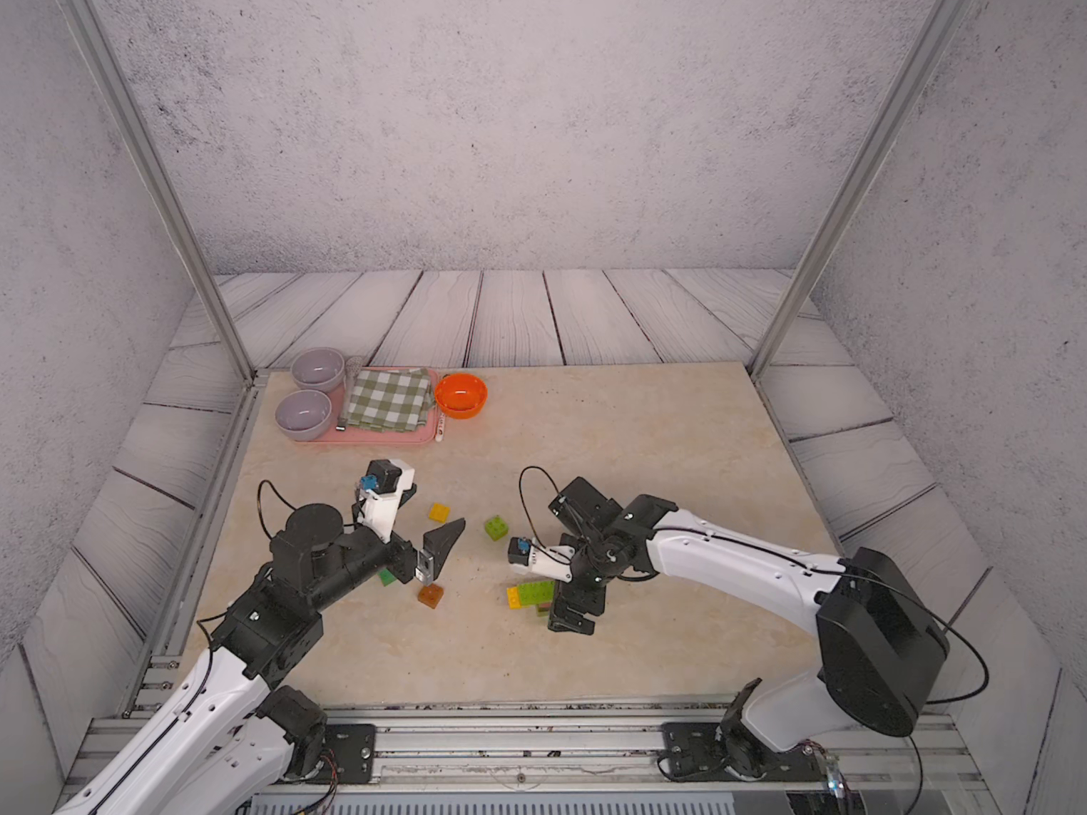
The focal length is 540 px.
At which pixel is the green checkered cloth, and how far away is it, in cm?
(398, 399), 116.6 cm
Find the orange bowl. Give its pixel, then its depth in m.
(463, 396), 1.144 m
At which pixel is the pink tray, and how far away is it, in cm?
(340, 432), 111.4 cm
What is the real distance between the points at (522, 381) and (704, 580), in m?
0.72
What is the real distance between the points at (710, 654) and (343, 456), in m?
0.74
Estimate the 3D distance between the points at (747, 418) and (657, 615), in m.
0.51
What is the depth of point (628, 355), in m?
1.25
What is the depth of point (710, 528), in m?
0.57
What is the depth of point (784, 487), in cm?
104.4
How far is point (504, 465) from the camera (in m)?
1.08
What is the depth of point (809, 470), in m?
1.10
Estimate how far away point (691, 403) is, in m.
1.19
